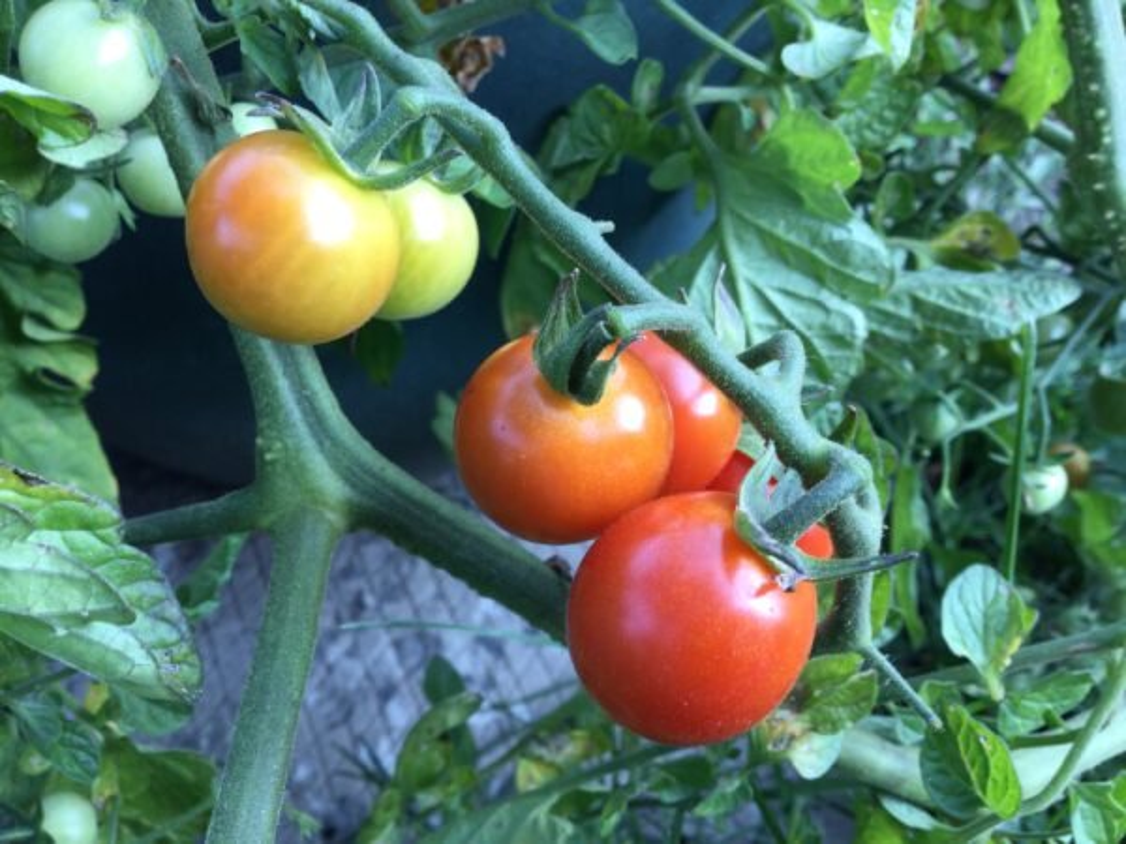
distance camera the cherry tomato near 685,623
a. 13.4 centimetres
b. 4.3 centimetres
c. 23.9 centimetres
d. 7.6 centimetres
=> c. 23.9 centimetres
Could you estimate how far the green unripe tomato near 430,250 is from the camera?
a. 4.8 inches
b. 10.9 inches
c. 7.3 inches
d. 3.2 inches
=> b. 10.9 inches
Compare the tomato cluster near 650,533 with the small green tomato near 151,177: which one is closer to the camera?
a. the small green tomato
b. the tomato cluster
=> b. the tomato cluster
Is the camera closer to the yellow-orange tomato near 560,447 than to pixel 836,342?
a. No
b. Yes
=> b. Yes
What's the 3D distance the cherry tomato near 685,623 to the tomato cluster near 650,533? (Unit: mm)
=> 13 millimetres
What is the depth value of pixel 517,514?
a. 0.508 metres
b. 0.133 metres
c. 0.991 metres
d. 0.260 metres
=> d. 0.260 metres
